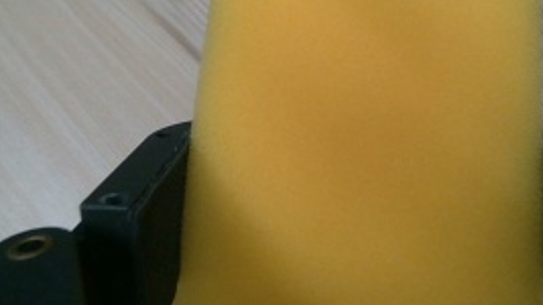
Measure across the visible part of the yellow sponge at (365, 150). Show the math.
Real span ≈ 6.6 cm
Endpoints: (192, 150), (541, 150)
Span in pixels = 541 - 192 = 349 px
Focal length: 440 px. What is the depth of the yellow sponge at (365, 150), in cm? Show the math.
Depth = focal length · real span / span in pixels = 440 · 6.6 / 349 = 8.3 cm
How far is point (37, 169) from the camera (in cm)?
23.2
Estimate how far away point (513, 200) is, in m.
0.080
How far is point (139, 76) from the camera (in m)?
0.250
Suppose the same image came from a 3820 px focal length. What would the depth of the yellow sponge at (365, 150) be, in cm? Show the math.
Depth = focal length · real span / span in pixels = 3820 · 6.6 / 349 = 72.2 cm
